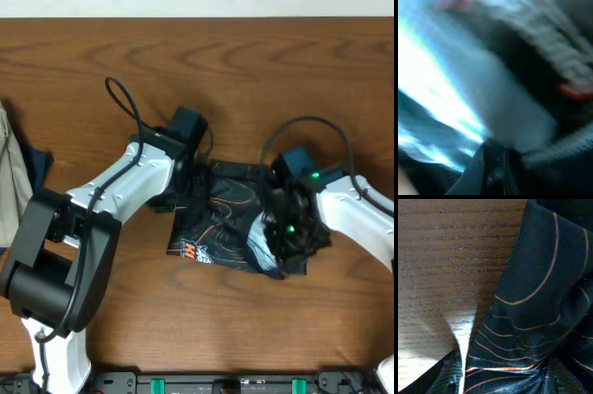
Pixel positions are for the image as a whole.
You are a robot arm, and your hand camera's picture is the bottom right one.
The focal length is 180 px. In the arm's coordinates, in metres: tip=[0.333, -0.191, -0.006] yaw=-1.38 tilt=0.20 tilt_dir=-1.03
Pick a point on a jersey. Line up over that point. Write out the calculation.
Jersey: pixel (574, 307)
Where the gripper would land: (502, 359)
Gap right in the picture ≈ 0.027 m
Gap up in the picture ≈ 0.035 m
Picture right, in the arm's axes = (cos(yaw), sin(yaw)) = (cos(-1.38), sin(-1.38)) = (0.190, -0.982)
Picture up, in the arm's axes = (-sin(yaw), cos(yaw)) = (0.982, 0.190)
Move = gap right × picture right + gap up × picture up = 0.027 × (0.190, -0.982) + 0.035 × (0.982, 0.190) = (0.040, -0.020) m
Target = tip + move = (0.333, -0.191) + (0.040, -0.020) = (0.373, -0.211) m
Length of the move = √(0.040² + (-0.020)²) = 0.045 m
Lined up to begin with (within 0.02 m)? 0.045 ≥ 0.02, so no
